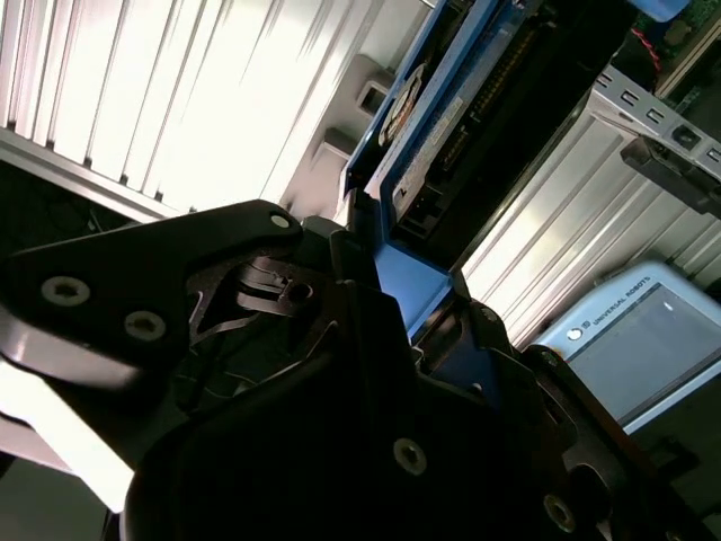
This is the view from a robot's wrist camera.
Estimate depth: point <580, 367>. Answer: Around 56.8 cm
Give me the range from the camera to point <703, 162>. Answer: Around 29.3 cm
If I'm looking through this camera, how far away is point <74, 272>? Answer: Around 7.0 cm
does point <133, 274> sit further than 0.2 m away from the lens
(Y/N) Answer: N
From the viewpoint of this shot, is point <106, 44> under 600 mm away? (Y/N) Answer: Y
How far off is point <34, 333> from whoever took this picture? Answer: Around 6.1 cm
